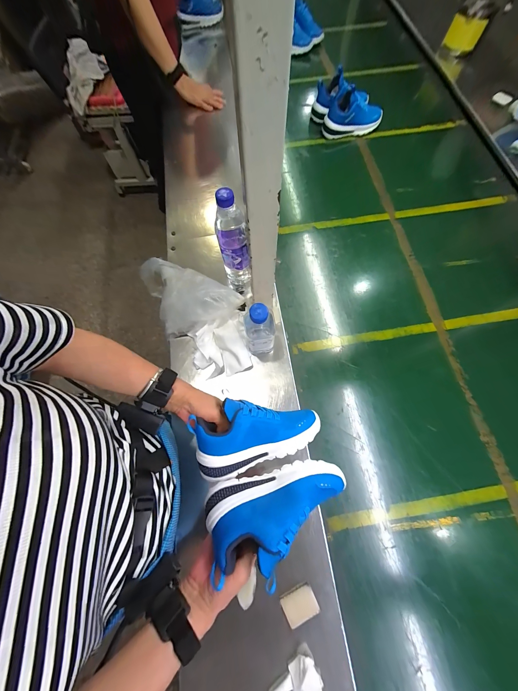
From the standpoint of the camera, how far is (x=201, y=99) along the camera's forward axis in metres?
0.831

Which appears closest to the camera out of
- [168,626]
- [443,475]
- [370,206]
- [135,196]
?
[168,626]

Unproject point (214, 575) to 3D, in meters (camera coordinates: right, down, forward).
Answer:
(-0.052, 0.268, 0.283)

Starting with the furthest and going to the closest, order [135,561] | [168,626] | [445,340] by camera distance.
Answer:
[445,340]
[135,561]
[168,626]

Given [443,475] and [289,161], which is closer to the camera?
[443,475]

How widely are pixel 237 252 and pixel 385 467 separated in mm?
528

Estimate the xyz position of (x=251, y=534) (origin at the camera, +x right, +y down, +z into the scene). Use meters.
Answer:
(-0.009, 0.227, 0.291)

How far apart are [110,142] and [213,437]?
5.422 ft

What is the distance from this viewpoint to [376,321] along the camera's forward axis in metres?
0.591

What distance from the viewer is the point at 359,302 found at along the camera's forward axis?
0.611m

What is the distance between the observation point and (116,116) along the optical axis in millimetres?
1125

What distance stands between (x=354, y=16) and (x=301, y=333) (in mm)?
1939

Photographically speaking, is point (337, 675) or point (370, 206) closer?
point (337, 675)

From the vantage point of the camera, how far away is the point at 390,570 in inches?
17.16

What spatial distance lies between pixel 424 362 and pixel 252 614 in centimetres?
57.6

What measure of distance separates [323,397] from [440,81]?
4.554 feet

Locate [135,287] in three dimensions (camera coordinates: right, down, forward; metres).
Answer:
(-0.685, -0.319, 1.347)

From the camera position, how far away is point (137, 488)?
0.319m

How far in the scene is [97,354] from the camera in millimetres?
325

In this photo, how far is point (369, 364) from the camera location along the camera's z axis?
553 millimetres

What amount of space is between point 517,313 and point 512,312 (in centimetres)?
1.0

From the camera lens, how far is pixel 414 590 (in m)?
0.426

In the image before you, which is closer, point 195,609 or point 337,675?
point 195,609
